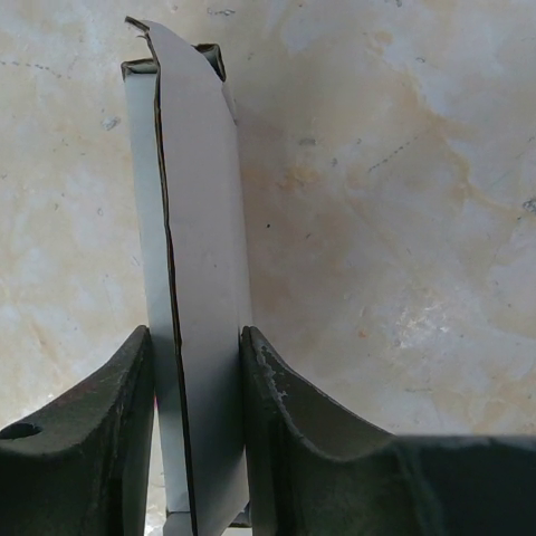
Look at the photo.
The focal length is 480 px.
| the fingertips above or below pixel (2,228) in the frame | below |
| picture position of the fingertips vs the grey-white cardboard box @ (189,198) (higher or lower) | lower |
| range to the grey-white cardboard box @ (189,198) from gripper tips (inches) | 2.0 |
